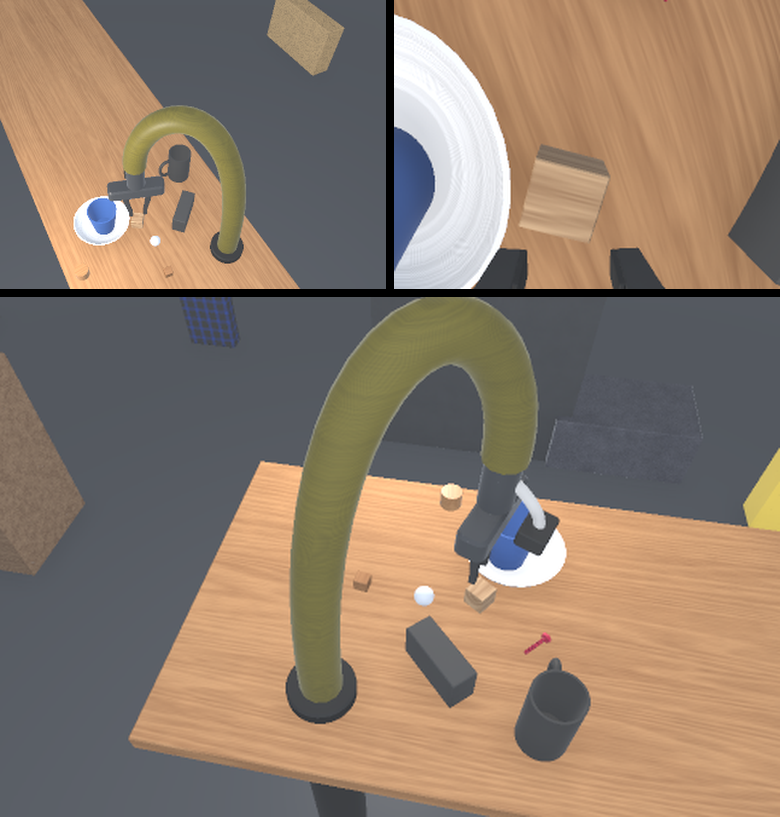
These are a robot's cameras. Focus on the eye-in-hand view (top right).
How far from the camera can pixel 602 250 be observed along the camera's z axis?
0.181 m

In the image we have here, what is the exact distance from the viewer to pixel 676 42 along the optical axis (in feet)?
0.537

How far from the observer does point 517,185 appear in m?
0.172

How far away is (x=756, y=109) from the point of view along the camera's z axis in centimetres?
17.3

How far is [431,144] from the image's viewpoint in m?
0.162

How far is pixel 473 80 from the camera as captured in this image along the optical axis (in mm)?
131

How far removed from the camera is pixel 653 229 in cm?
18.1
